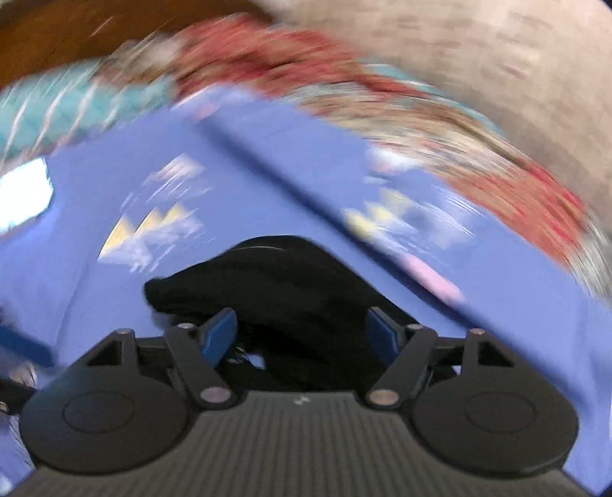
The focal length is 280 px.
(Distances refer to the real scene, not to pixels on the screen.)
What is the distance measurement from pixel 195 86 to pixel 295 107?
28.9cm

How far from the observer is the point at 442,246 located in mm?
369

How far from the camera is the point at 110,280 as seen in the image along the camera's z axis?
0.816ft

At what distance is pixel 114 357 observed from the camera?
0.240ft

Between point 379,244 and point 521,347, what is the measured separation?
0.863 ft

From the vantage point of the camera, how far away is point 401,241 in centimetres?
38.3

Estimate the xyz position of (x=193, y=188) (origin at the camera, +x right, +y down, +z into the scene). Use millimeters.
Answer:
(-148, -84, 404)

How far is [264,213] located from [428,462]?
1.256ft

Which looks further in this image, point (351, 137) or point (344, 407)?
point (351, 137)

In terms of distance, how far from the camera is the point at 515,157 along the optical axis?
805 mm

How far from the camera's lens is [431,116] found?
74.8cm

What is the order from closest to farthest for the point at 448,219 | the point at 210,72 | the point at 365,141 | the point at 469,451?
the point at 469,451 → the point at 448,219 → the point at 365,141 → the point at 210,72

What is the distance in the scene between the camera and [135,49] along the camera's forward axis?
0.55 meters

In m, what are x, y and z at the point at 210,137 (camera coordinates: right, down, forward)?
(-0.170, -0.224, 0.545)

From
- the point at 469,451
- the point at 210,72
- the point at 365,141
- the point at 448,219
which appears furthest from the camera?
the point at 210,72

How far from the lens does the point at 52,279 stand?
8.75 inches

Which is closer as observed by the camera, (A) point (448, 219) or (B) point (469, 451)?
(B) point (469, 451)

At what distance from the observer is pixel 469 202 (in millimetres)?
397

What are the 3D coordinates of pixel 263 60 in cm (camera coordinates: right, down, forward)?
(-8.4, -53.3, 69.7)

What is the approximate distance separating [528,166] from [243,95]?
40.83 inches

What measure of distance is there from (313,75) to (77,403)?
0.81 m

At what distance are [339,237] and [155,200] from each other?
0.27 meters

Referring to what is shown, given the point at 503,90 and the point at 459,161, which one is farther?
the point at 503,90
